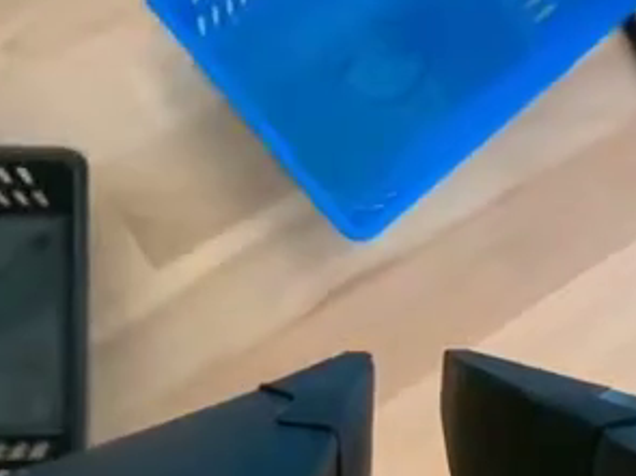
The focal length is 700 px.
Q: Say the depth of the spot at (x=568, y=115). Report lengths in mm. No need to be exact. Spell it out.
A: Three hundred twenty-three millimetres.
Q: Say the depth of the spot at (x=93, y=214). Report lengths in mm. No need to be exact. Spell it out.
A: Two hundred seventy-five millimetres.
Q: Say the depth of the spot at (x=386, y=442). Report lengths in mm. No need to be exact. Spell it out.
A: Two hundred eighty-six millimetres.
Q: Say the depth of the spot at (x=451, y=246). Report lengths in mm. No need to be exact. Spell it out.
A: Three hundred three millimetres.
Q: Say the depth of the spot at (x=212, y=169). Report lengths in mm. No need to be exact. Spell it out.
A: Two hundred eighty-seven millimetres.
Q: Say the depth of the spot at (x=76, y=240). Report lengths in mm. No need to be exact. Spell it out.
A: Two hundred thirty-one millimetres.
Q: how far apart the spot at (x=212, y=169) and the spot at (x=451, y=246)
Report lengths in mm. No need to be exact. Spell it out.
A: One hundred seven millimetres.
Q: From the camera, how far is the spot at (x=481, y=281) (mm)? No need to be exact. Spell it out.
A: Three hundred four millimetres.
